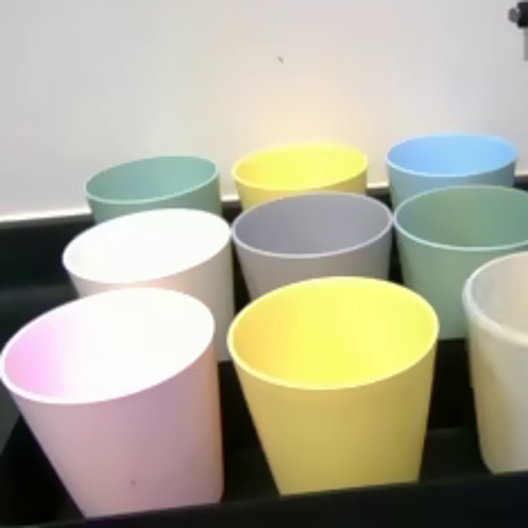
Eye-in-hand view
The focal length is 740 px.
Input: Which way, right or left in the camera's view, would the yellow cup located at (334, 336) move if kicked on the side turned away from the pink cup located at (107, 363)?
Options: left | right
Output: left
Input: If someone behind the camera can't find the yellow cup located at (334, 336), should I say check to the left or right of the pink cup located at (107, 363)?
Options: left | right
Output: right
